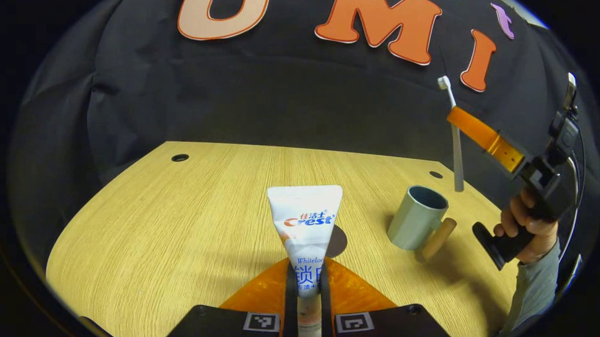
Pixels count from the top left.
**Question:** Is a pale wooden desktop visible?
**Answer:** yes

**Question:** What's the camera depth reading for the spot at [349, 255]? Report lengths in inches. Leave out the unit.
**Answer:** 11.2

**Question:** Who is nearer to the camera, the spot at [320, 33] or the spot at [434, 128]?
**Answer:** spot at [320, 33]

